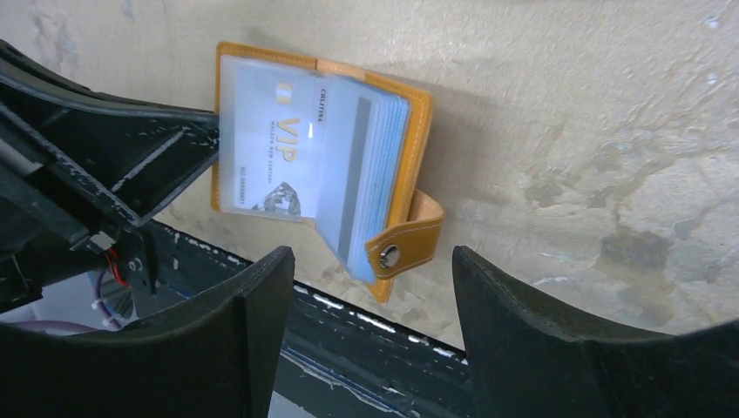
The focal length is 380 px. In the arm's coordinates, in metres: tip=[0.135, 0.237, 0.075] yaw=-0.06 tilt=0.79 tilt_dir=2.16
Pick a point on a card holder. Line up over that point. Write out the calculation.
Card holder: pixel (401, 248)
Spot straight below the gripper: (376, 251)
Gap right in the image ≈ 0.005 m
Gap up in the image ≈ -0.001 m
Image right, in the arm's axes = (cos(yaw), sin(yaw)) = (cos(-0.06), sin(-0.06)) = (0.998, -0.060)
Image up, in the arm's axes = (-sin(yaw), cos(yaw)) = (0.060, 0.998)
Move = gap right · image right + gap up · image up = 0.005 · (0.998, -0.060) + (-0.001) · (0.060, 0.998) = (0.005, -0.001) m
Target = tip + move = (0.135, 0.237) + (0.005, -0.001) = (0.140, 0.236) m
Length of the move = √(0.005² + (-0.001)²) = 0.005 m
Lined up already (within 0.02 m)? 0.005 < 0.02, so yes
